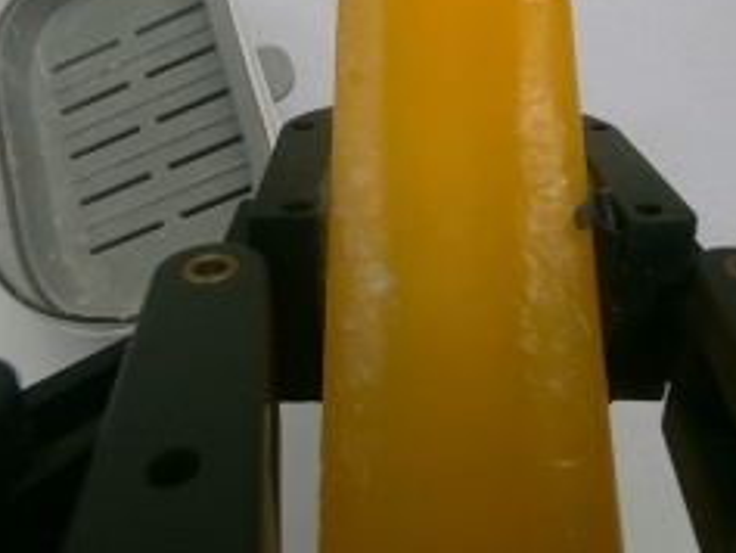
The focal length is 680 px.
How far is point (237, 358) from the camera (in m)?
0.062
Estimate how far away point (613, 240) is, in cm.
8.1
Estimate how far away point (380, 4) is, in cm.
9.0
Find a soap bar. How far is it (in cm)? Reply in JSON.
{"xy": [467, 433], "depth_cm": 7.3}
